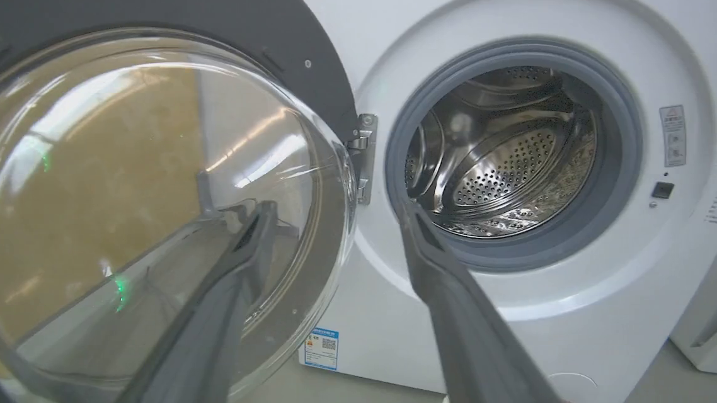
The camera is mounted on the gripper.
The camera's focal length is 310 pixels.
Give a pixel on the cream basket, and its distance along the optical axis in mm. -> This image doesn't seem to have a cream basket in it.
Could you estimate how far the washing machine door at pixel (132, 179) is from the camera? -> Looks like 179mm.
Determine the additional camera distance of the spot at pixel (234, 15) over the spot at pixel (72, 4). -> Roughly 70mm.
